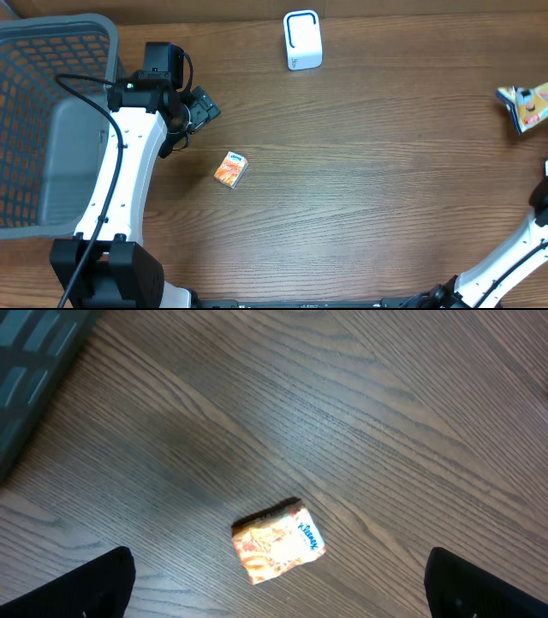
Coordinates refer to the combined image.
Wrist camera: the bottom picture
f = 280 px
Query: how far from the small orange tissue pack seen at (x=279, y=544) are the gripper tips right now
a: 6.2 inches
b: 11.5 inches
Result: a
